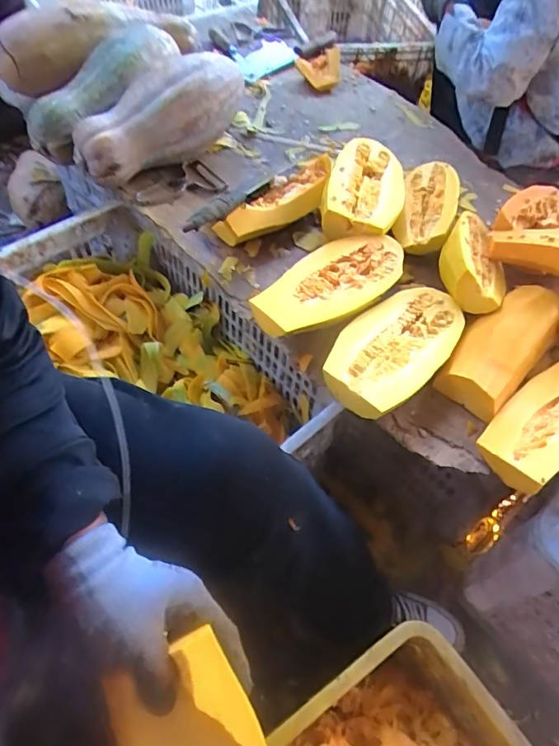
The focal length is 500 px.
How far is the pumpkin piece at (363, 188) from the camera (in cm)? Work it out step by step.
Opposite edges: (363, 137), (363, 235)
Physical span ≈ 15.1 cm
Span in the image = 235 − 137 = 98 px
Depth = focal length × physical span / span in the image = 500 × 15.1 / 98 = 77.0 cm
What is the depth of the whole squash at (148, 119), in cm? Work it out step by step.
Opposite edges: (88, 171), (239, 70)
Physical span ≈ 29.2 cm
Span in the image = √((239 − 88)² + (171 − 70)²) = 182 px
Depth = focal length × physical span / span in the image = 500 × 29.2 / 182 = 80.2 cm
